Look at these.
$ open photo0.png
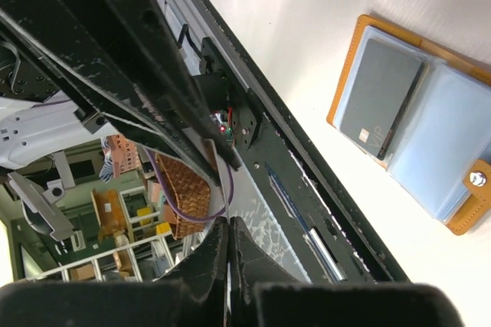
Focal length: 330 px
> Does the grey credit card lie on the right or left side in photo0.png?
right
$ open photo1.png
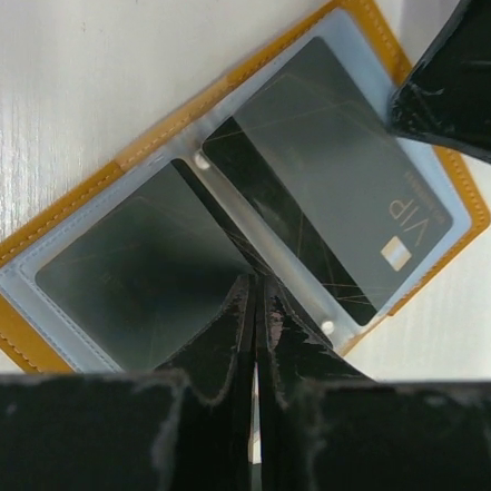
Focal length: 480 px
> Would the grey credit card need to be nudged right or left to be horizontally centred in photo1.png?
left
